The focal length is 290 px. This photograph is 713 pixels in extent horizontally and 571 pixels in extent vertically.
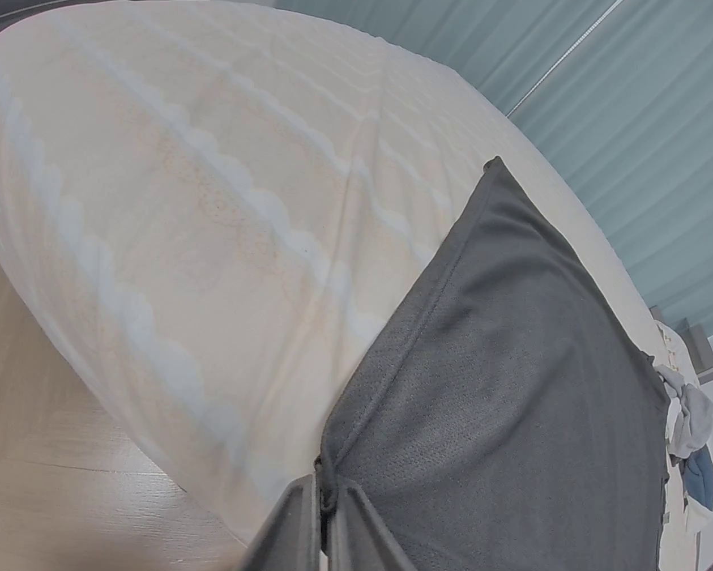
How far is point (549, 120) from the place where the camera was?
1.216 m

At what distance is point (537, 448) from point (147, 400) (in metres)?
0.198

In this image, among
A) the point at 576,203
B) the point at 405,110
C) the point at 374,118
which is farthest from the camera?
the point at 576,203

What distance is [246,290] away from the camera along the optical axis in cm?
11.0

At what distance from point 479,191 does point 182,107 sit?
10.27 inches

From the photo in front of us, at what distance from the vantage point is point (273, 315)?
0.111 metres

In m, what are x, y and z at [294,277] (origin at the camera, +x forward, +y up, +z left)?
(0.124, 0.004, 0.026)

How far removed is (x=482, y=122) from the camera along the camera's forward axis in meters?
0.604

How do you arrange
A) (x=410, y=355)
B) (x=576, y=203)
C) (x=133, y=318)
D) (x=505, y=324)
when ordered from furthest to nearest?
(x=576, y=203) → (x=505, y=324) → (x=410, y=355) → (x=133, y=318)

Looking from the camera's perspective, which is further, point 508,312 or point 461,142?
point 461,142

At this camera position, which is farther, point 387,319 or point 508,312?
point 508,312

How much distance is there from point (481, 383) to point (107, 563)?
563 millimetres

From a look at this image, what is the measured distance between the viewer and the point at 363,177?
7.46 inches

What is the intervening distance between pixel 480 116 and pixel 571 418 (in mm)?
692

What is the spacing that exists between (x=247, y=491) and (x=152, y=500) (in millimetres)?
426

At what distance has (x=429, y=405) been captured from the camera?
11.6cm

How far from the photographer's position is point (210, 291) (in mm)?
104

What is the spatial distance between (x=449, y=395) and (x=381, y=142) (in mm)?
207

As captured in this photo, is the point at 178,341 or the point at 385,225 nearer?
the point at 178,341

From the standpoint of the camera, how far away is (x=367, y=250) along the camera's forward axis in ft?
0.515

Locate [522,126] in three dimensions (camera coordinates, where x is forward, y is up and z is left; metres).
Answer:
(1.294, 0.797, -0.824)

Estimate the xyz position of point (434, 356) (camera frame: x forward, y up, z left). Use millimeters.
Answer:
(131, -32, -36)

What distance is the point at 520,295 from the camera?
0.201 meters
